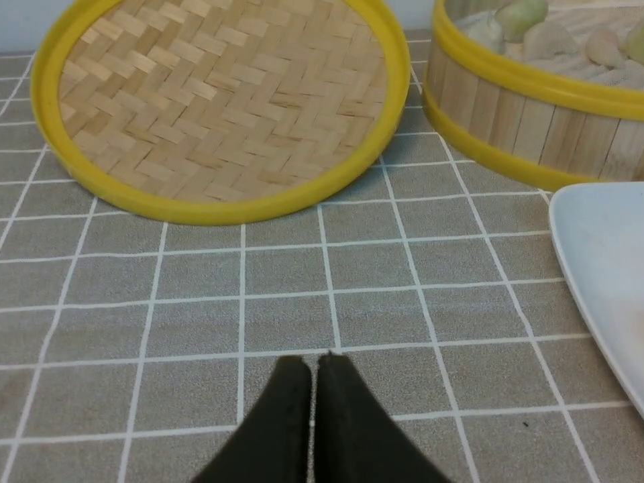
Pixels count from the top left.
Work out how far point 113,416 is from the camera's viewpoint.
1: 11 inches 2: 7 inches 3: 17 inches 4: 26 inches
Answer: 1
Which sits further from the lens, point 543,290 or point 576,49?
1: point 576,49 2: point 543,290
Answer: 1
Where along the depth axis is point 468,121, counting from the camera?
1: 4 inches 2: 16 inches 3: 8 inches
Answer: 2
Find the depth of point 245,258.
1: 22 inches 2: 14 inches 3: 8 inches 4: 36 inches
Answer: 2
Quick one: depth of point 530,264?
1: 14 inches 2: 28 inches 3: 58 inches
Answer: 1
